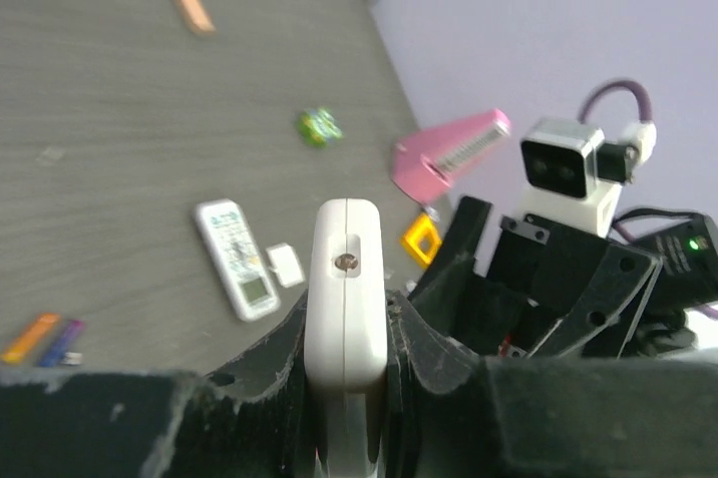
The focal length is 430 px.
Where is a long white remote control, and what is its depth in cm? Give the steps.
Location: (221, 219)
Edges: (212, 202), (262, 316)
Apparent size = √((262 − 212)² + (316 − 202)²) = 124 px
Actual size ≈ 13.4 cm
Depth = focal length × actual size / apparent size = 430 × 13.4 / 124 = 46.5 cm
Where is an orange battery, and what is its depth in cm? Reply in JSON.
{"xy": [40, 326], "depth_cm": 33.5}
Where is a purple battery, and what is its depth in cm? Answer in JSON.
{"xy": [61, 345], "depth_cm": 34.0}
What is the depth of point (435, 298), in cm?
27.3
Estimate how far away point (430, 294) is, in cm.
26.9
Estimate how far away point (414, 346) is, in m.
0.09
